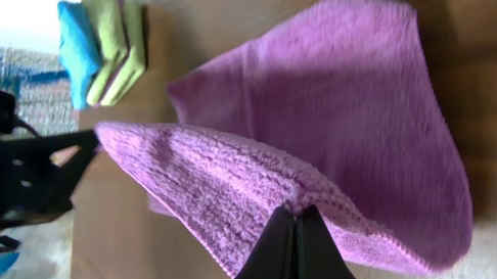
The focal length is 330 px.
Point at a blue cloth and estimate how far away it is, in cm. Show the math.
Pixel: (80, 53)
Opposite edges: (64, 1), (88, 88)
Size in pixels = √((88 − 64)² + (88 − 1)²) = 90 px
Physical size ≈ 12.9 cm
Depth = focal length × physical size ÷ size in pixels = 330 × 12.9 ÷ 90 = 47.3 cm
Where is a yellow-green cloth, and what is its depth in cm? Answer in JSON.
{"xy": [134, 65], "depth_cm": 48.6}
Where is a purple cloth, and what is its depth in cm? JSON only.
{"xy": [318, 91], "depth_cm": 21.7}
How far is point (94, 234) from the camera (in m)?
0.652
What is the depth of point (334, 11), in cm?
20.8
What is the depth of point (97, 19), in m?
0.484
